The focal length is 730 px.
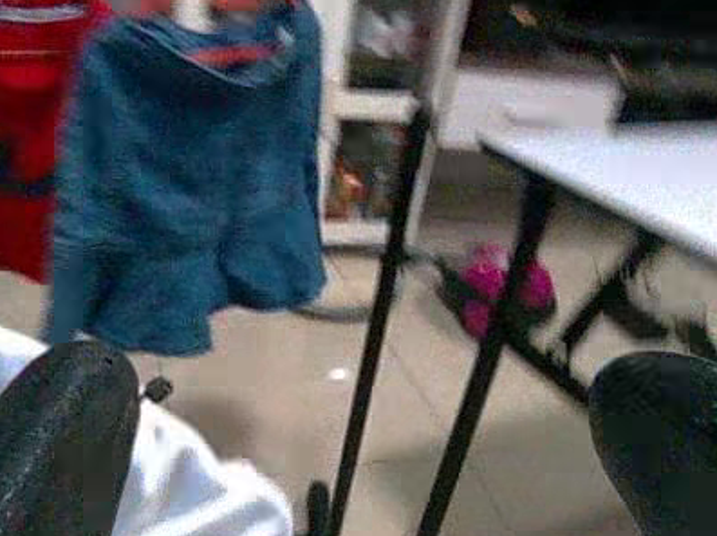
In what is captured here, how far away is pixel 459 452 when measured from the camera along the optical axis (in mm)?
941

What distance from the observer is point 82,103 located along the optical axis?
0.592 m

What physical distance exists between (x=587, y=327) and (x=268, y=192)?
38.6 centimetres

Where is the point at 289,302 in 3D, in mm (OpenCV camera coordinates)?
(-83, 40, 839)

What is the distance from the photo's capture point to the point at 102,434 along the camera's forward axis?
84 mm

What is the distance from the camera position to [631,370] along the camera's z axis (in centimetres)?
9.5

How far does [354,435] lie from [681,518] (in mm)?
836

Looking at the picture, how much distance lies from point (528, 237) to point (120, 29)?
489 mm

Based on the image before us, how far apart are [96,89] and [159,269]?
0.183 metres

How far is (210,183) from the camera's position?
717mm

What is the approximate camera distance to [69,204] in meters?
0.602

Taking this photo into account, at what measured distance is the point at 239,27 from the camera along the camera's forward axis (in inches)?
28.49

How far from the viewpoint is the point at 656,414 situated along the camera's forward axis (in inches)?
3.41

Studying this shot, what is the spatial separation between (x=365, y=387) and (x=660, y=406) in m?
0.795

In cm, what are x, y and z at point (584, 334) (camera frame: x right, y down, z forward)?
(24.9, 7.6, 82.9)

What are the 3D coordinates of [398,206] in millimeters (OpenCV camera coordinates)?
(38, -64, 780)

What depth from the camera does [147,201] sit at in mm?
653
